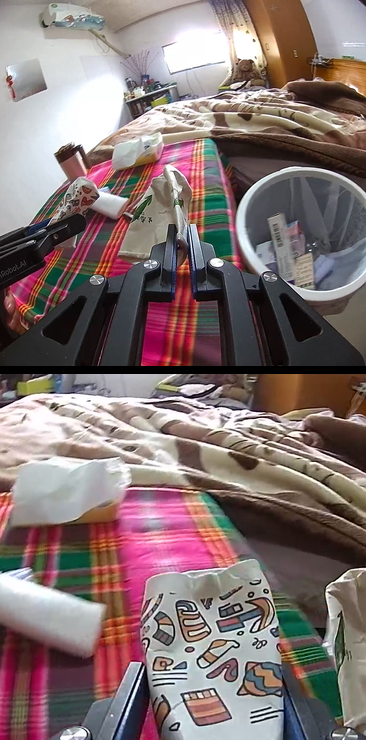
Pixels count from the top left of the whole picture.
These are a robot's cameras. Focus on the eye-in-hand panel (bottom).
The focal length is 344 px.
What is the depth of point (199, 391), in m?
2.18
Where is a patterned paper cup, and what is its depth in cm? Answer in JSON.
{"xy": [212, 678], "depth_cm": 10.4}
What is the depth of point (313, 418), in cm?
121.7
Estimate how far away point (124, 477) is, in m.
0.41
